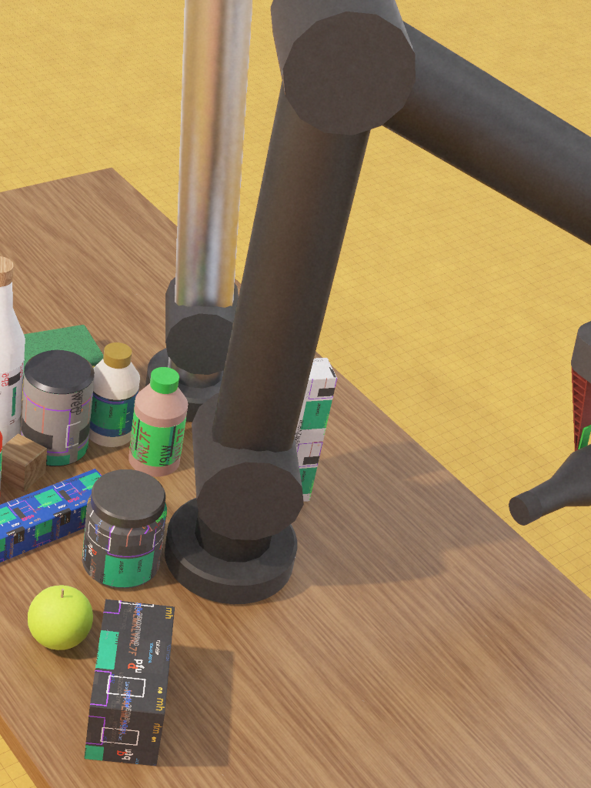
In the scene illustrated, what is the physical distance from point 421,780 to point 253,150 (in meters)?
2.608

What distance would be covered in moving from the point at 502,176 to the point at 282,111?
191mm

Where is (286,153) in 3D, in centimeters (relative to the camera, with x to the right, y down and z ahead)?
(-0.7, -19.6, 114.9)

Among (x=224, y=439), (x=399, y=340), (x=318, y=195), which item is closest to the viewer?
(x=318, y=195)

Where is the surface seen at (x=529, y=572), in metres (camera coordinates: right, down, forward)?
(0.253, 0.194, 1.531)

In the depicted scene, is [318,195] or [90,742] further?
[90,742]

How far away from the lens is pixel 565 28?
4.682 metres

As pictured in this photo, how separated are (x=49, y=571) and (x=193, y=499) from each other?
16.9 cm

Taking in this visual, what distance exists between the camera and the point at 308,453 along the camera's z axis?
1515 mm

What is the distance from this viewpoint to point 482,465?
2.833 m

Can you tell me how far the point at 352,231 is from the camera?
3.456m

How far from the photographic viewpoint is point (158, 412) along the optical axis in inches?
59.20

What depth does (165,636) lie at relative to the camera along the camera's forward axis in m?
1.282

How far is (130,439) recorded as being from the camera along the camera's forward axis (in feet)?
5.234

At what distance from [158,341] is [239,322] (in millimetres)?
495

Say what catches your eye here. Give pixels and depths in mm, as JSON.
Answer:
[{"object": "box", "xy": [130, 683], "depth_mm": 1233}, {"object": "block", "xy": [22, 462], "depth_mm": 1483}]

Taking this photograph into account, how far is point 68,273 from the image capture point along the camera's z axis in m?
1.833

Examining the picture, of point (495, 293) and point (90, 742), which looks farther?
point (495, 293)
